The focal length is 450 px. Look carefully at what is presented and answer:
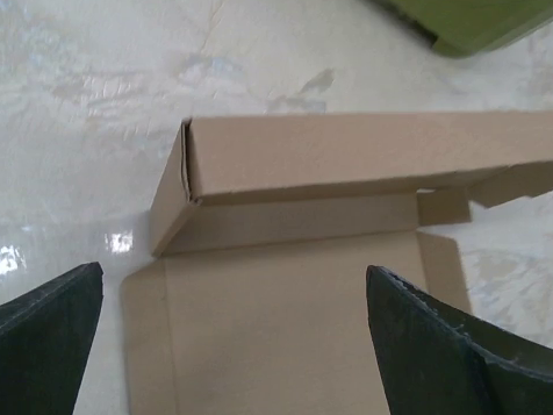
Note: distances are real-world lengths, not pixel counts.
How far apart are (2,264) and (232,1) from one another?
0.774 feet

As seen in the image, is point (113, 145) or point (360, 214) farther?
point (360, 214)

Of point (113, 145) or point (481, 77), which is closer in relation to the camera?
point (113, 145)

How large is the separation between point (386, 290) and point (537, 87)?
1.296 ft

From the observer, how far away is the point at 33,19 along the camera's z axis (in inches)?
10.85

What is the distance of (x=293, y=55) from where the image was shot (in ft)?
1.115

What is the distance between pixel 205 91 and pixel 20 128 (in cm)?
11.8

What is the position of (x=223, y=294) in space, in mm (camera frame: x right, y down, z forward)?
(-33, 54, 284)

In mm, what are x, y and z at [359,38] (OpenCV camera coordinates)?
(67, -136, 366)

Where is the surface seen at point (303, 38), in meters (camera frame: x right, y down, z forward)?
(0.021, -0.129, 0.347)

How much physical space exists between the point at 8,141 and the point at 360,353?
0.259 meters

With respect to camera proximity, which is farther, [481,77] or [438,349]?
[481,77]

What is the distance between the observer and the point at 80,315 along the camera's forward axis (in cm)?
12.7

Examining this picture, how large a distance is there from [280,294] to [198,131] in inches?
6.49

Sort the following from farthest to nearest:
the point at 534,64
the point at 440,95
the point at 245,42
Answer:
the point at 534,64
the point at 440,95
the point at 245,42

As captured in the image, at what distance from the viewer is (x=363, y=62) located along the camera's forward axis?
1.189 feet

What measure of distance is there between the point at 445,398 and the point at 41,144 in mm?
257

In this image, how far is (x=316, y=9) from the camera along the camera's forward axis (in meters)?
0.357

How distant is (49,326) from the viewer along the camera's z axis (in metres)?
0.107

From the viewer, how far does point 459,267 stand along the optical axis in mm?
352

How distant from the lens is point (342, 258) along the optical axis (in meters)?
0.319

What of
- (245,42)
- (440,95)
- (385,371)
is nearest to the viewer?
(385,371)

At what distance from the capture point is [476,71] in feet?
1.332
